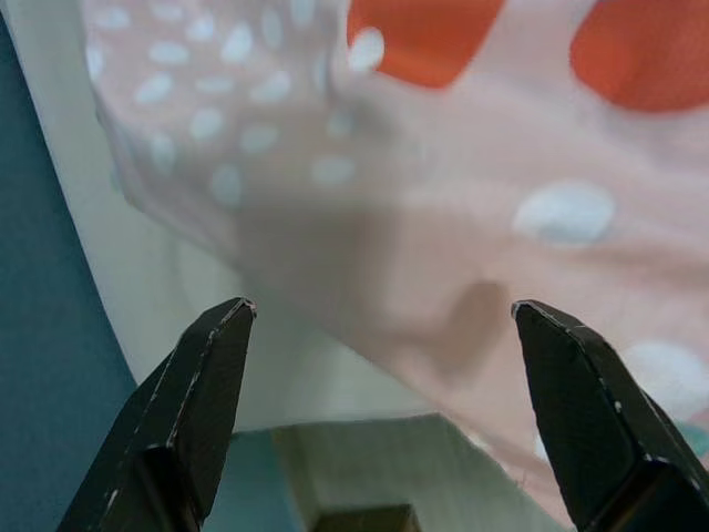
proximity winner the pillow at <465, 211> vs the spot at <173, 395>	the spot at <173, 395>
